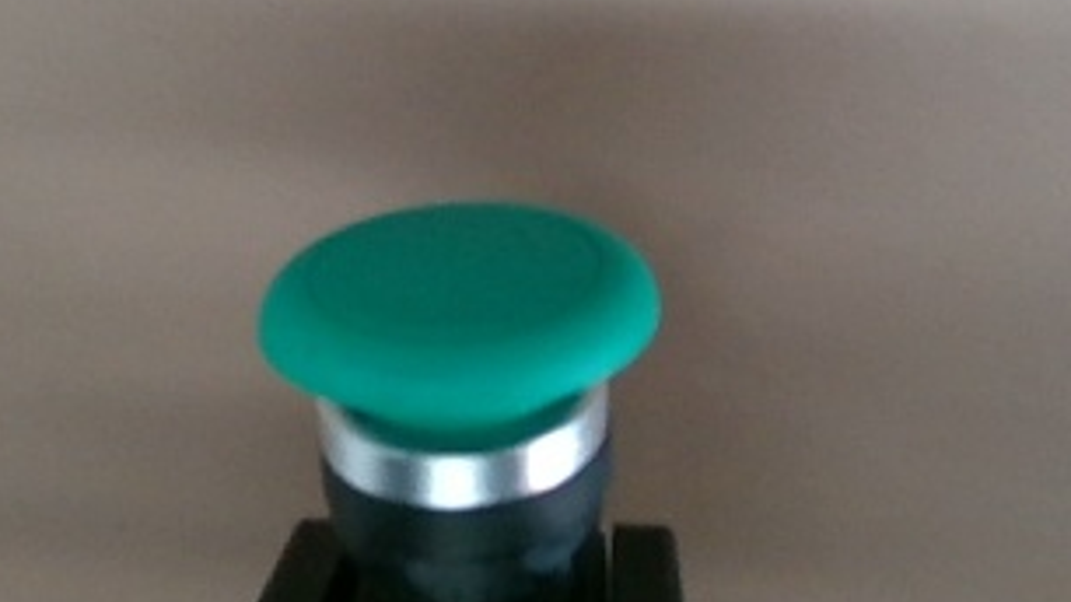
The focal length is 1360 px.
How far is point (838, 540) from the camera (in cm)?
24.1
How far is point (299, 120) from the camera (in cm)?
23.8
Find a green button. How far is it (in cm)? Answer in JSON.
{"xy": [449, 323], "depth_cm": 13.8}
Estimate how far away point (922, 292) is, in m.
0.233
